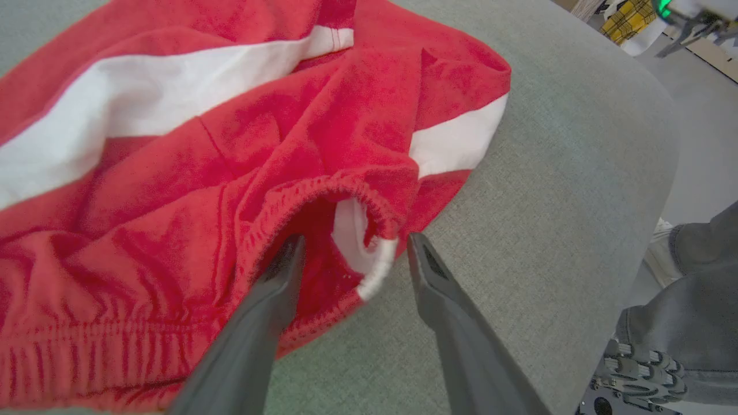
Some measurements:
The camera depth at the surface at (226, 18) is 13.5 cm.
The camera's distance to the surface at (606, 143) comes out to 21.3 cm.
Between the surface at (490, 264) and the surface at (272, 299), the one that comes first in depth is the surface at (272, 299).
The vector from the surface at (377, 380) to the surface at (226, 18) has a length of 18.3 cm.
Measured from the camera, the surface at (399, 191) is 12.6 cm away.
